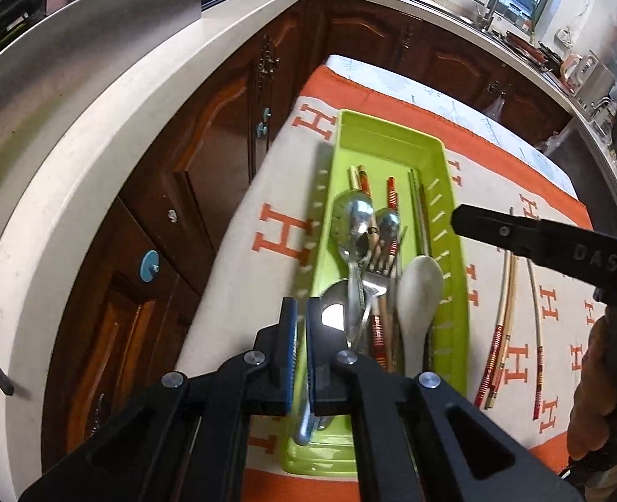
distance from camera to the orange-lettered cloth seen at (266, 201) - 226 mm
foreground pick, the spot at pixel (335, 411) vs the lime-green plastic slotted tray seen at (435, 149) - the spot at pixel (335, 411)
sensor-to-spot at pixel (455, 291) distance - 185 mm
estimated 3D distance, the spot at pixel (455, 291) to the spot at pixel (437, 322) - 29 mm
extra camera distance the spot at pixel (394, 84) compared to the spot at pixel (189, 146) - 95 mm
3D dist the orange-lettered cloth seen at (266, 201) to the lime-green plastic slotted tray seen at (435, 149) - 187 mm
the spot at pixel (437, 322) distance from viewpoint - 194 mm
